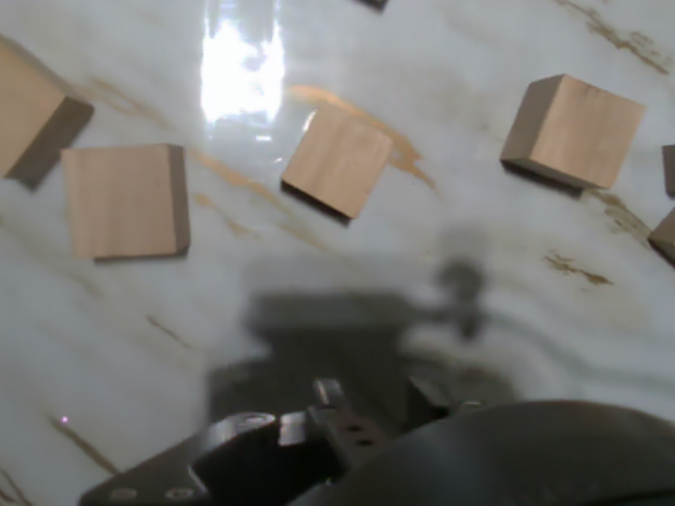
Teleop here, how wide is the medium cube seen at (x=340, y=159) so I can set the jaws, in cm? 4.7 cm.
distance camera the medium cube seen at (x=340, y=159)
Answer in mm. 376 mm.
